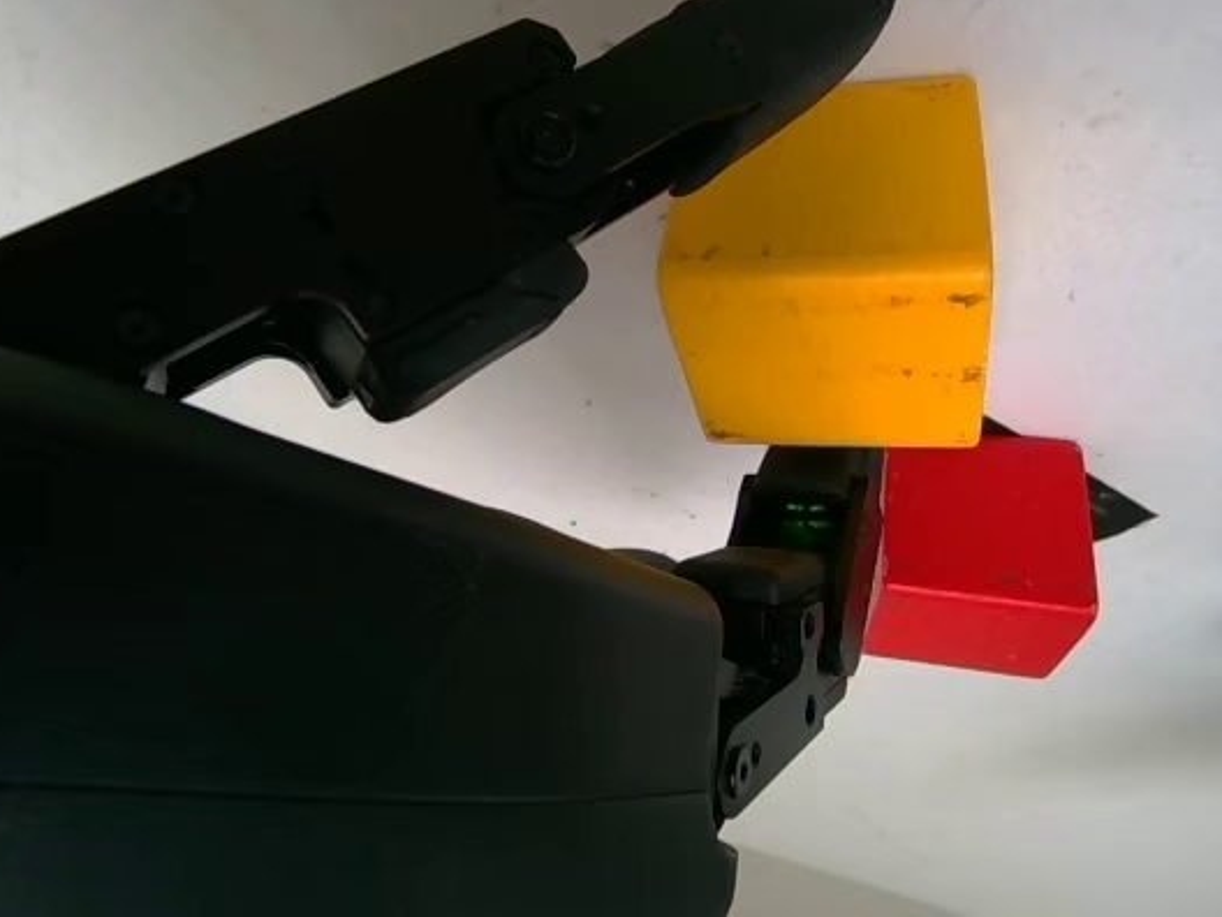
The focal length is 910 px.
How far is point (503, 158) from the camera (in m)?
0.083
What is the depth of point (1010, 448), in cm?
22.8
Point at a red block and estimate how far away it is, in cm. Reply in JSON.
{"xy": [989, 545], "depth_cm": 21.3}
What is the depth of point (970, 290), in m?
0.127
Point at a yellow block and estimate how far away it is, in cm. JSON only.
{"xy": [825, 279], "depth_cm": 13.2}
